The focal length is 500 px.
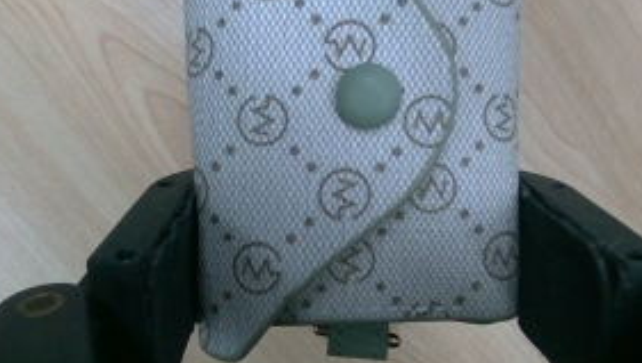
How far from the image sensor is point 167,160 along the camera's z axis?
0.665 ft

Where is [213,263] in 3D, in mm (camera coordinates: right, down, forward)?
(-19, 14, 86)

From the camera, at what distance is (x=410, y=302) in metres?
0.09

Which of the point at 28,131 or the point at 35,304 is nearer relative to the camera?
the point at 35,304

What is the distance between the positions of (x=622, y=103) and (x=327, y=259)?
205 millimetres

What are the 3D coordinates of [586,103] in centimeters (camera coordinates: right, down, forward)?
(12.0, -3.5, 22.5)

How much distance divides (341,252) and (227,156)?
0.03 meters

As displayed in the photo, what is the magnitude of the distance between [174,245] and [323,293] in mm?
26

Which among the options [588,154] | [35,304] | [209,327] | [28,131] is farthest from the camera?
[588,154]

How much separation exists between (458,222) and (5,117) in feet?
0.61

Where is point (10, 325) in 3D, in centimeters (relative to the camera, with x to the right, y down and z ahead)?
(-3.9, 1.8, 6.2)

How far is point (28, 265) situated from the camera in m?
0.20

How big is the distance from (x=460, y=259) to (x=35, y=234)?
178 millimetres

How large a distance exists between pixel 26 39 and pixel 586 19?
23.9 cm

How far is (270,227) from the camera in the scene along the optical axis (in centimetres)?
8.3

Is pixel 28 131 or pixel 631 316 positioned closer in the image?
pixel 631 316

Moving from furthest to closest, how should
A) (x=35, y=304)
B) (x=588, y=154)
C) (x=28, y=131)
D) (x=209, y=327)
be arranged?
(x=588, y=154)
(x=28, y=131)
(x=209, y=327)
(x=35, y=304)

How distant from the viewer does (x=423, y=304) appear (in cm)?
8.6

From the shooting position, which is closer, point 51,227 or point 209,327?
point 209,327

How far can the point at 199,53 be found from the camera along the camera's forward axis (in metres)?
0.08

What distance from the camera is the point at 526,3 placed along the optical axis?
219 mm

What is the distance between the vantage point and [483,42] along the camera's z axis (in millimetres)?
81

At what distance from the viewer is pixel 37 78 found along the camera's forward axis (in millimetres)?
195
